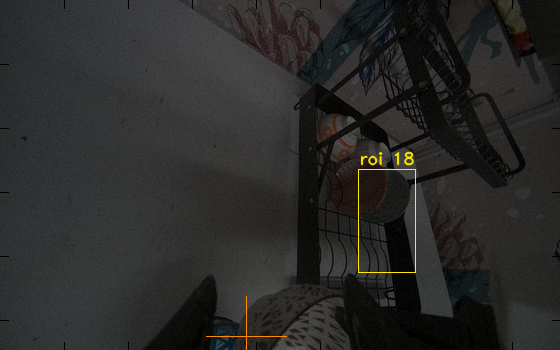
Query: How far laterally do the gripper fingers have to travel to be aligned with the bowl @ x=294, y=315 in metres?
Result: 0.010 to the right
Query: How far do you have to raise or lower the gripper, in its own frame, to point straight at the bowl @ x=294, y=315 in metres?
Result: 0.035 down
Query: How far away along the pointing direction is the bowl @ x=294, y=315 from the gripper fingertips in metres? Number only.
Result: 0.006
